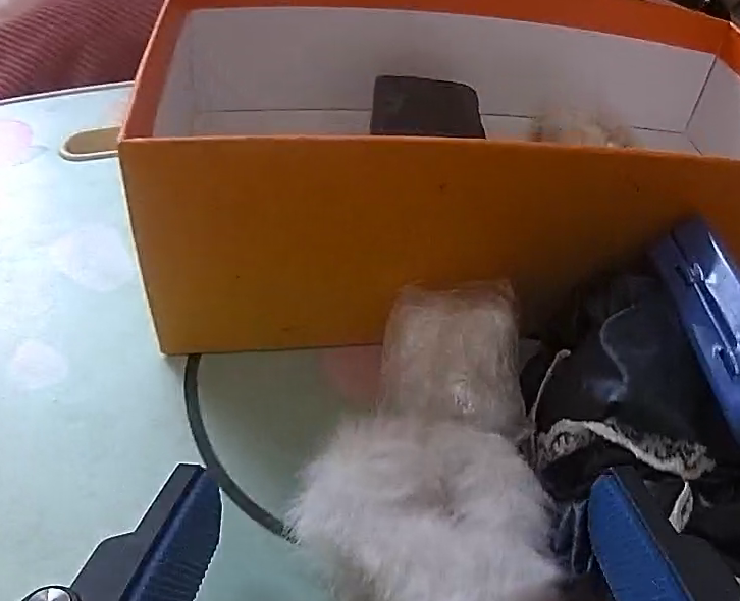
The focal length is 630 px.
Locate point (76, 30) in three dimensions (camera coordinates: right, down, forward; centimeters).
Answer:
(-14.5, -13.4, 25.2)

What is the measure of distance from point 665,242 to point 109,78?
243mm

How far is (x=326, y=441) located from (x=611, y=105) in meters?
0.201

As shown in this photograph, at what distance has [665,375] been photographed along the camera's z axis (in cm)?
11.2

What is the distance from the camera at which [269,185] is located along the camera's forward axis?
0.383ft

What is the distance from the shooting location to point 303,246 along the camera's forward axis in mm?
130

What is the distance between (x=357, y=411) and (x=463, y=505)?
46 mm

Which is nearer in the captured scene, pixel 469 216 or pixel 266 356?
pixel 469 216

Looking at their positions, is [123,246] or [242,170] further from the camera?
[123,246]

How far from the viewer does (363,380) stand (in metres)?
0.153

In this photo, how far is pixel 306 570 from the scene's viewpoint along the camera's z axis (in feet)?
0.390

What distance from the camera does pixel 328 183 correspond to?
0.118 m

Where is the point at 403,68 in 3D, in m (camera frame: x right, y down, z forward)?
(0.013, -0.091, 0.225)

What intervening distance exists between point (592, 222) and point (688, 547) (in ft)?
0.267

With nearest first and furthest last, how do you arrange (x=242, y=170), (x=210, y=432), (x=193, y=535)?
1. (x=193, y=535)
2. (x=242, y=170)
3. (x=210, y=432)

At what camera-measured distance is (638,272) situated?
0.151 meters

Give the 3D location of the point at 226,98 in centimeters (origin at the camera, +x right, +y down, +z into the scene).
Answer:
(-5.6, -7.9, 22.3)

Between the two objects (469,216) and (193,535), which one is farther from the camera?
(469,216)

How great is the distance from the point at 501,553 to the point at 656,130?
9.25 inches

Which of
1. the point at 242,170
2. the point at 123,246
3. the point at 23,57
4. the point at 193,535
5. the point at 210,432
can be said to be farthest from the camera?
the point at 23,57

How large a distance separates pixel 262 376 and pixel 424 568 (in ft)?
0.233

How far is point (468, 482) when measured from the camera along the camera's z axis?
11.0 centimetres

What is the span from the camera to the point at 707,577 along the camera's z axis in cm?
6.9
